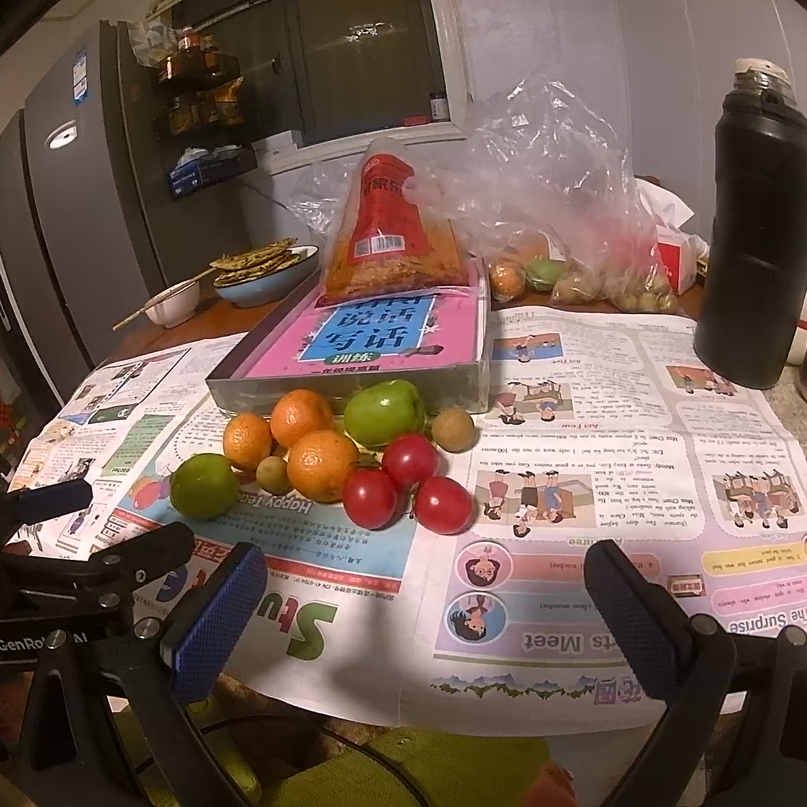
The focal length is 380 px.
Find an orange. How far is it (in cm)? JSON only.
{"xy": [323, 458], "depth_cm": 19.8}
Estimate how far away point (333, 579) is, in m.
0.18
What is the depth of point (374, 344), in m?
0.34
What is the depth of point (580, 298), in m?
0.38
